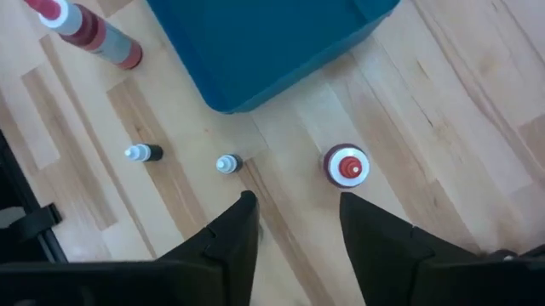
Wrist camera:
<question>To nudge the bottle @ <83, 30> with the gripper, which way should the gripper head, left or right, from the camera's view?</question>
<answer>Left.</answer>
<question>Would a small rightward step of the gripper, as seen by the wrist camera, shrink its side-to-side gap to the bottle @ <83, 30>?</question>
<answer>No.</answer>
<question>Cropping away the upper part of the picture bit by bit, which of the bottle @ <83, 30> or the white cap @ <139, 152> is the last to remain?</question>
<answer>The white cap.</answer>
